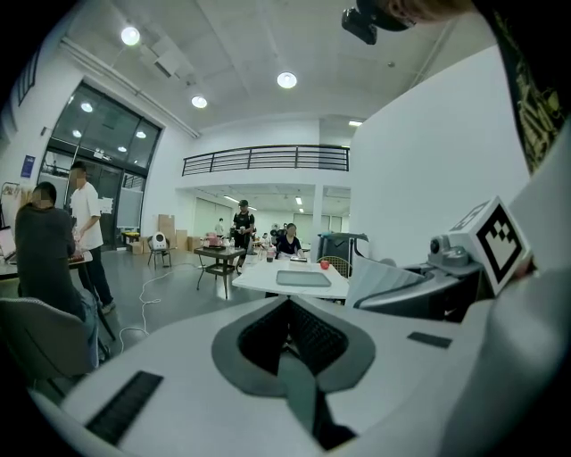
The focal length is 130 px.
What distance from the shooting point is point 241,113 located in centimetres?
376.6

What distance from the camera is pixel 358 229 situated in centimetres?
265.9

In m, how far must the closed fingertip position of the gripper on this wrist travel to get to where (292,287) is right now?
0.659

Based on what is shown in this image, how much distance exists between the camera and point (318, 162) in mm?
3595

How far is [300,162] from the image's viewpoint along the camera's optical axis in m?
3.714

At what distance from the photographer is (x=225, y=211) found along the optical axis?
7744 mm

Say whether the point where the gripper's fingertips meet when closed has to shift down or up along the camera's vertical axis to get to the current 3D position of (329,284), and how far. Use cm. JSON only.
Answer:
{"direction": "down", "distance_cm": 27.6}

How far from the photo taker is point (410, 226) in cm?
114.4

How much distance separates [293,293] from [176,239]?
6.026 m

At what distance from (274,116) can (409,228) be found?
5.077m

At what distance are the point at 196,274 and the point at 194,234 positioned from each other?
4114mm

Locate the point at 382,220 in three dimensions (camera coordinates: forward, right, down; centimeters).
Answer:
(175.0, 142.7, -13.5)

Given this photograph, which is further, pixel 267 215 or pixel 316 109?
pixel 267 215

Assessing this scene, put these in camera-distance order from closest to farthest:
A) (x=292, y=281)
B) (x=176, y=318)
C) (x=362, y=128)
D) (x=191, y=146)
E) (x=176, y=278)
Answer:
(x=292, y=281), (x=176, y=318), (x=176, y=278), (x=362, y=128), (x=191, y=146)

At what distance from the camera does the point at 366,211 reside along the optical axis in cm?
233.3

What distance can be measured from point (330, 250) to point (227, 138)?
17.297ft

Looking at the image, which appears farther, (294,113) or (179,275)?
(294,113)

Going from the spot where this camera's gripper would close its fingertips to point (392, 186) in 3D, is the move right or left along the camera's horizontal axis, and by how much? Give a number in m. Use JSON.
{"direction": "right", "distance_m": 1.431}

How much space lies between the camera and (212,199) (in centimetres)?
620.8

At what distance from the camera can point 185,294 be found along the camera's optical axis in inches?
64.26

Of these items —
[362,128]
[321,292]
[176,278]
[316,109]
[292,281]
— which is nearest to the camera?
[321,292]

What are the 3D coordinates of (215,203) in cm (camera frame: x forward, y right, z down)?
(693.5, -392.4, -145.2)

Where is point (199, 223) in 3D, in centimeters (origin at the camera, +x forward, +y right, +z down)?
(594.0, -423.9, -31.3)

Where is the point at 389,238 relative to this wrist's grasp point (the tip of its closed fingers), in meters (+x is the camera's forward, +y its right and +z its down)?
(1.423, 1.365, 0.064)

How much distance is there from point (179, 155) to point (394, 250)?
7.188 metres

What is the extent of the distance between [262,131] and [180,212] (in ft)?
15.115
